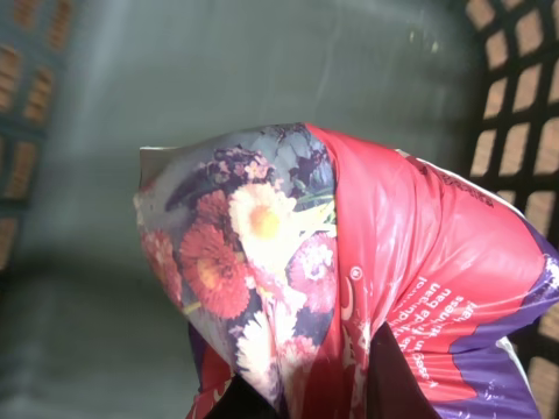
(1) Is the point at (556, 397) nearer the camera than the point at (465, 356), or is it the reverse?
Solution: The point at (465, 356)
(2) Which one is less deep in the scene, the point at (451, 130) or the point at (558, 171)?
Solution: The point at (558, 171)
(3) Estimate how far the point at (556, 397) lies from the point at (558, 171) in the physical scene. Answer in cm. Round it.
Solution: 10 centimeters
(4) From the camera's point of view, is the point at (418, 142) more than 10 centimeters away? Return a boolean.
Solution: True
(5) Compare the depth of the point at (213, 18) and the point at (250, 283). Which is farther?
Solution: The point at (213, 18)
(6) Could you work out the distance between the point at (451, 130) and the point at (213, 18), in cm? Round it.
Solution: 16 centimeters
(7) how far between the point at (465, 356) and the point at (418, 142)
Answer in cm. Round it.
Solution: 16 centimeters
